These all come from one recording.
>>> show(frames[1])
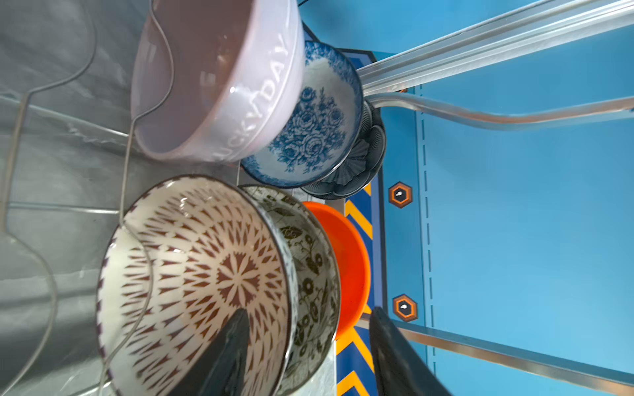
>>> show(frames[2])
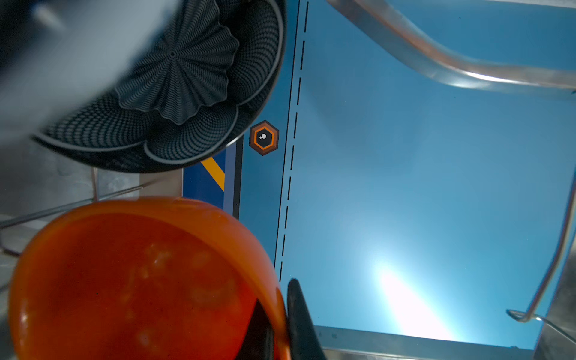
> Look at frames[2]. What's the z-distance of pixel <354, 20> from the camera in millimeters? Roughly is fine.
134
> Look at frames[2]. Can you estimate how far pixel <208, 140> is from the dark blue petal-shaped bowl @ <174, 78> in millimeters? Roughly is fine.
54
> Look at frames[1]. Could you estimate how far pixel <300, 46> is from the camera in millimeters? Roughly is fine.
107
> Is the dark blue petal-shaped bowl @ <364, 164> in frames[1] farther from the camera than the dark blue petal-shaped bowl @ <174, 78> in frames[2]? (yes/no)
Yes.
